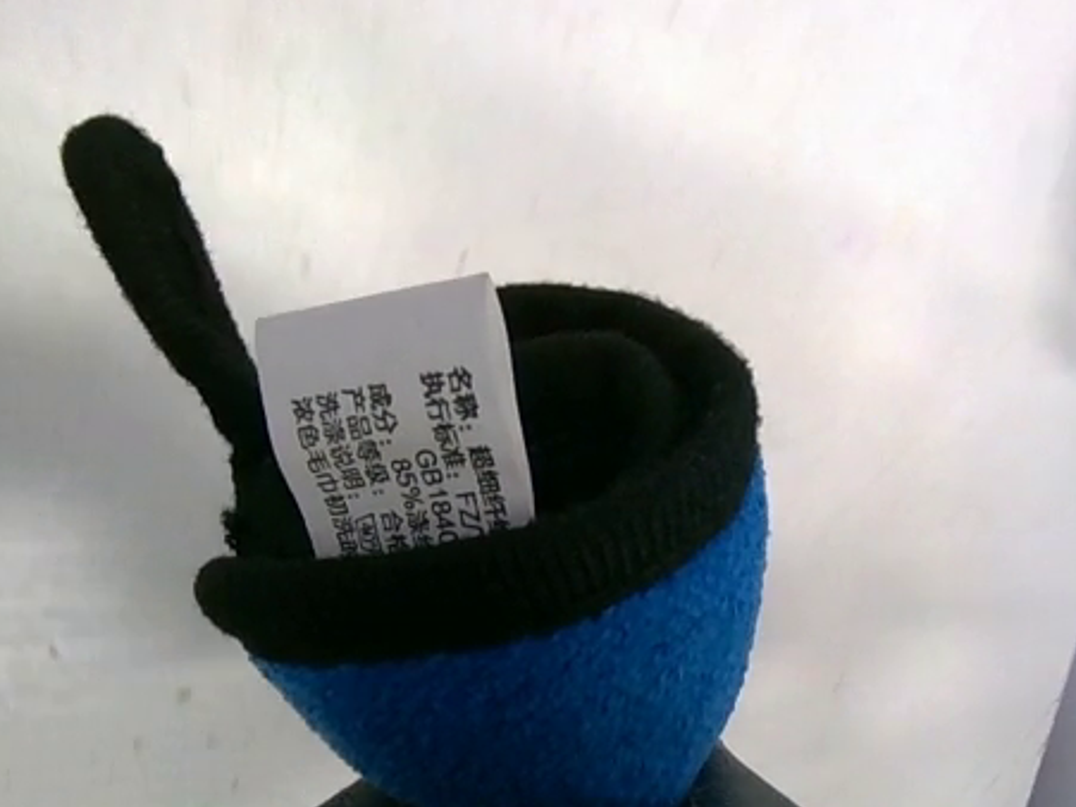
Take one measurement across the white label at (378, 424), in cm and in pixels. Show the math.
Actual size ≈ 2.2 cm
Opposite edges: (274, 444), (513, 399)
Size in the image = √((513 - 274)² + (444 - 399)²) = 243 px
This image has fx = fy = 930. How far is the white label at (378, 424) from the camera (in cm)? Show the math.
Depth = focal length · actual size / size in the image = 930 · 2.2 / 243 = 8.4 cm
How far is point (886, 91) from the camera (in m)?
0.366
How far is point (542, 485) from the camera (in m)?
0.097
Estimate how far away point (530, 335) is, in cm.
10.4
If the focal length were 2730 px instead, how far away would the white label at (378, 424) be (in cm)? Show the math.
Depth = focal length · actual size / size in the image = 2730 · 2.2 / 243 = 24.7 cm
